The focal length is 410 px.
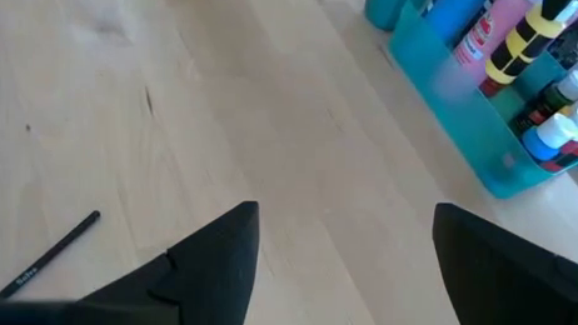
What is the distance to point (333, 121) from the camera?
40.3cm

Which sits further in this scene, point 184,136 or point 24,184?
point 184,136

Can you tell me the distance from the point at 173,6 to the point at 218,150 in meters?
0.18

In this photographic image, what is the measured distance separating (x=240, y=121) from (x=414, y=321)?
0.22m

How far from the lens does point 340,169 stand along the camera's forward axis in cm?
37.4

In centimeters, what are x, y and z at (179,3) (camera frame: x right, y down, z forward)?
(-11.3, -16.6, 42.6)

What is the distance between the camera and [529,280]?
66 millimetres

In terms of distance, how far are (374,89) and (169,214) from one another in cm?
26.6

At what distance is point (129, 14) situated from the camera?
0.39 metres

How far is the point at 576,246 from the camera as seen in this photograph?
418mm

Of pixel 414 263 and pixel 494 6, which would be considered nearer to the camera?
pixel 414 263

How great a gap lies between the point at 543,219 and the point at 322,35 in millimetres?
321

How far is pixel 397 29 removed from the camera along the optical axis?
0.48m

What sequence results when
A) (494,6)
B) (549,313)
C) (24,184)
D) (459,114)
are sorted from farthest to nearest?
(459,114), (494,6), (24,184), (549,313)

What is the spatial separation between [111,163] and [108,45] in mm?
122

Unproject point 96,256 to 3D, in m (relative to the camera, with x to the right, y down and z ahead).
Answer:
(-0.124, 0.061, 0.271)

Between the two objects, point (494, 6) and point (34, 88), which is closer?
point (34, 88)

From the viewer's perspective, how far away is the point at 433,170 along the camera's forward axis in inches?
16.19

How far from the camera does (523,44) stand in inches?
14.04

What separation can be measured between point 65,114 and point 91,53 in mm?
69

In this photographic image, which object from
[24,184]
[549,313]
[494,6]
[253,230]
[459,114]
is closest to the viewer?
[549,313]

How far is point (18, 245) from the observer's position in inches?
10.29

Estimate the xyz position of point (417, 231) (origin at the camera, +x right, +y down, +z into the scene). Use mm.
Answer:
(116, 63, 363)
